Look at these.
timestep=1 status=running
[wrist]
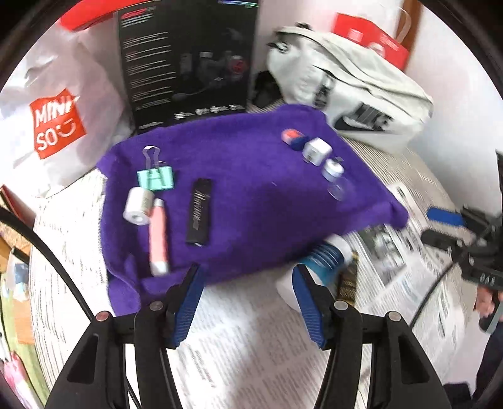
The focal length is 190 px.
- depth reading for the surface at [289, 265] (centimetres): 18.7
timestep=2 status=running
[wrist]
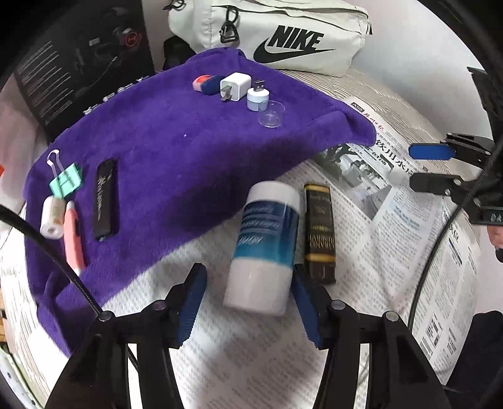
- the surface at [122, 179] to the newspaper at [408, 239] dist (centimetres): 27.1
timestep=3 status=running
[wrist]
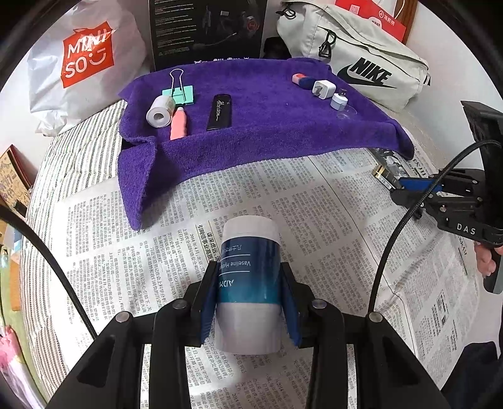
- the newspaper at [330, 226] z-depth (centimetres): 14.6
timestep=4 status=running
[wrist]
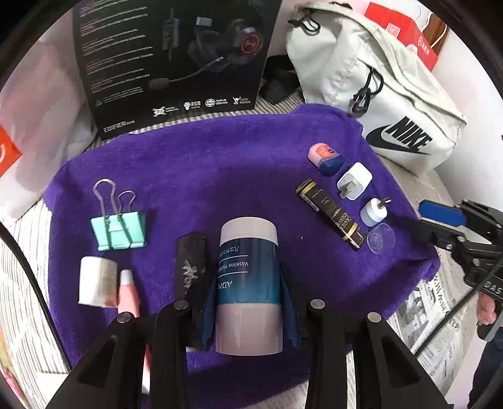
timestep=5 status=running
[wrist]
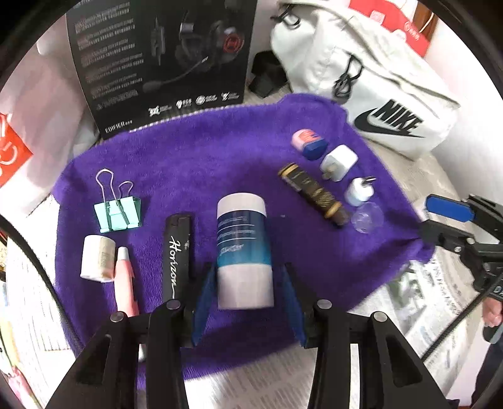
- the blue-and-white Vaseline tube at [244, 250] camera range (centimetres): 10.6
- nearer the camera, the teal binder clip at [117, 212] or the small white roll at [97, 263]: small white roll
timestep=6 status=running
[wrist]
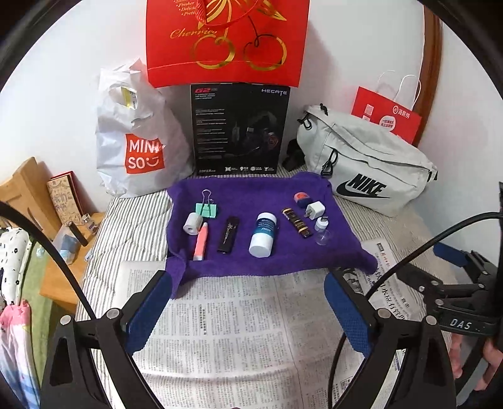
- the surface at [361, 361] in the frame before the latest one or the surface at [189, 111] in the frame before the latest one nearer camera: surface at [361, 361] in the frame before the latest one
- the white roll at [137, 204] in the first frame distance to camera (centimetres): 17.1
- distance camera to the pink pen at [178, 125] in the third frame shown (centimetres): 16.8
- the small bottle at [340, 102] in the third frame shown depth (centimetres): 22.1
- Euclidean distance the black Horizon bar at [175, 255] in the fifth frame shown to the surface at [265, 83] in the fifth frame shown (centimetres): 29.0
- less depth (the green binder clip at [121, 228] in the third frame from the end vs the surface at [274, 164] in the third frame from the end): green binder clip at [121, 228] in the third frame from the end
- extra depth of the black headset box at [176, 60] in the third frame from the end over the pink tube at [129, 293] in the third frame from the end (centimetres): 3.3
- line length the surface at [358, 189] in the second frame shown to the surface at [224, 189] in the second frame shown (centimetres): 12.1
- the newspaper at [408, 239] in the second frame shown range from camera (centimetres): 13.4
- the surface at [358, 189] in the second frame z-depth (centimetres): 15.7
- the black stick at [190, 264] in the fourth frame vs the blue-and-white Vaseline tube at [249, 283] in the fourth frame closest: blue-and-white Vaseline tube
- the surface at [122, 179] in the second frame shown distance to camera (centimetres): 14.7
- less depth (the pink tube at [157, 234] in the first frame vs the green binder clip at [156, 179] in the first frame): pink tube
